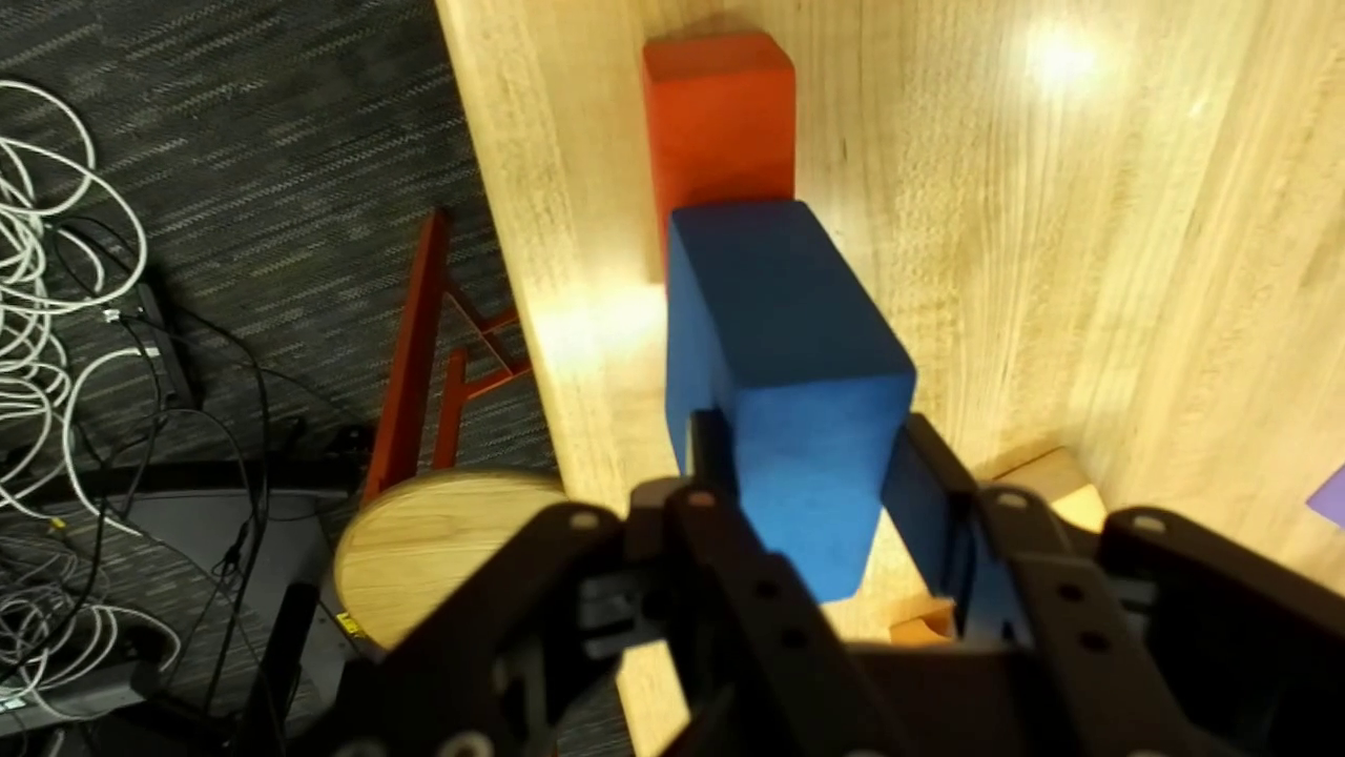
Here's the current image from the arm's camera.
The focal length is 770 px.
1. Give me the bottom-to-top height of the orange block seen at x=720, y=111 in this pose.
Around 3.9 centimeters
